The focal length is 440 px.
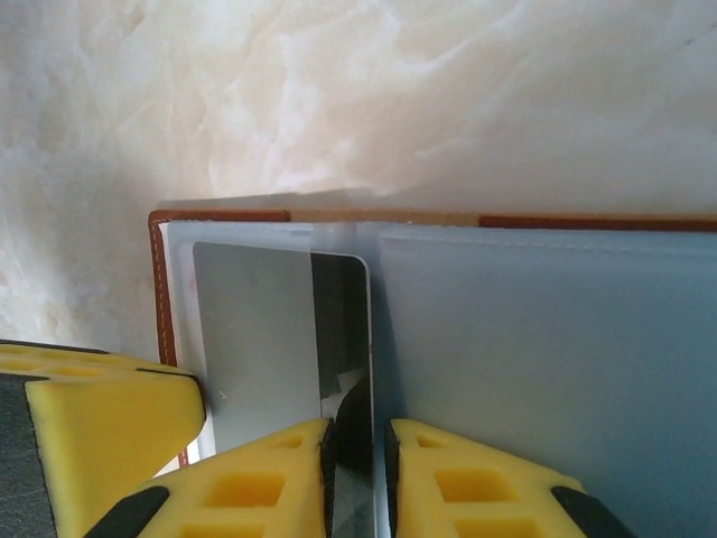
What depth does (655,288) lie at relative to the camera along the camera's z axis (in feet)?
0.200

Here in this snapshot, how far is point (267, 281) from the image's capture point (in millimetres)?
106

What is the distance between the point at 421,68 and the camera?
3.01 inches

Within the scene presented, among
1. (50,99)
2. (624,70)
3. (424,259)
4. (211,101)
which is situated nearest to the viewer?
(624,70)

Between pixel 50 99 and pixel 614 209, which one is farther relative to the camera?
pixel 50 99

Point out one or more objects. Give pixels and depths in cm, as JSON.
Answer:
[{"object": "grey credit card", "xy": [252, 336], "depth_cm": 11.4}]

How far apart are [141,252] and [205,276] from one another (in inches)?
1.44

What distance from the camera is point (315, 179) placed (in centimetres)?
9.5

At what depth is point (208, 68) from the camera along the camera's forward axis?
0.350ft

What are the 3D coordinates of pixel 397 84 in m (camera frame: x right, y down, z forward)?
(0.007, -0.034, 0.080)

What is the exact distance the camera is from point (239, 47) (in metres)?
0.100

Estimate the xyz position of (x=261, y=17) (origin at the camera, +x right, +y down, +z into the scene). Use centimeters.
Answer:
(-2.1, -5.5, 9.4)

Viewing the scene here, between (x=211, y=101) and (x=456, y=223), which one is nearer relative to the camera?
(x=456, y=223)

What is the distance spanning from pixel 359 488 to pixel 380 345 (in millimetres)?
35

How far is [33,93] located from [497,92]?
0.176 meters

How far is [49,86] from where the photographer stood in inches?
6.09

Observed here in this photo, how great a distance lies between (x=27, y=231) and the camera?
195mm
